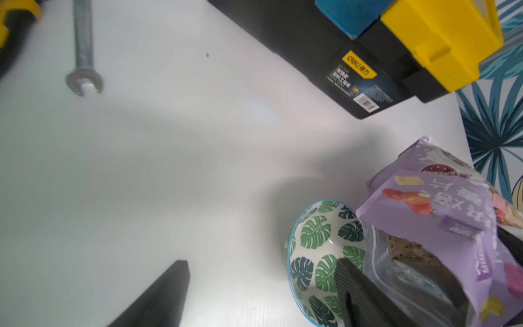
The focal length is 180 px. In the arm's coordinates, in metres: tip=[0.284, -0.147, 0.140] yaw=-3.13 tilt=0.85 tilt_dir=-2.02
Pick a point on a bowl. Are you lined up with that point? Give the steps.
Bowl: pixel (316, 249)
Spot straight below the gripper: (211, 239)
Gap right in the image ≈ 0.136 m
Gap up in the image ≈ -0.017 m
Image right, in the arm's axes = (cos(yaw), sin(yaw)) = (cos(-3.13), sin(-3.13)) = (-1.000, -0.012)
Image up, in the arm's axes = (-sin(yaw), cos(yaw)) = (0.012, -1.000)
Move = gap right * image right + gap up * image up = 0.136 * (-1.000, -0.012) + (-0.017) * (0.012, -1.000) = (-0.136, 0.015) m
Target = tip + move = (0.284, -0.147) + (-0.136, 0.015) = (0.148, -0.132) m
Distance to move = sqrt((-0.136)^2 + 0.015^2) = 0.137 m
Lined up (within 0.02 m)? 0.137 >= 0.02, so no
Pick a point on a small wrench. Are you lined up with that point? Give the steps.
Small wrench: pixel (84, 56)
Spot straight below the gripper: (211, 239)
Gap right in the image ≈ -0.141 m
Gap up in the image ≈ 0.173 m
Image right, in the arm's axes = (cos(yaw), sin(yaw)) = (cos(-3.13), sin(-3.13)) = (-1.000, -0.012)
Image up, in the arm's axes = (-sin(yaw), cos(yaw)) = (0.012, -1.000)
Move = gap right * image right + gap up * image up = -0.141 * (-1.000, -0.012) + 0.173 * (0.012, -1.000) = (0.143, -0.171) m
Target = tip + move = (0.284, -0.147) + (0.143, -0.171) = (0.427, -0.318) m
Distance to move = sqrt(0.143^2 + (-0.171)^2) = 0.223 m
Lined up (within 0.02 m)? 0.223 >= 0.02, so no
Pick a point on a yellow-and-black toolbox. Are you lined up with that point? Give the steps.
Yellow-and-black toolbox: pixel (367, 42)
Spot straight below the gripper: (211, 239)
Gap right in the image ≈ 0.153 m
Gap up in the image ≈ 0.216 m
Image right, in the arm's axes = (cos(yaw), sin(yaw)) = (cos(-3.13), sin(-3.13)) = (-1.000, -0.012)
Image up, in the arm's axes = (-sin(yaw), cos(yaw)) = (0.012, -1.000)
Move = gap right * image right + gap up * image up = 0.153 * (-1.000, -0.012) + 0.216 * (0.012, -1.000) = (-0.150, -0.218) m
Target = tip + move = (0.284, -0.147) + (-0.150, -0.218) = (0.134, -0.365) m
Distance to move = sqrt((-0.150)^2 + (-0.218)^2) = 0.265 m
Lined up (within 0.02 m)? 0.265 >= 0.02, so no
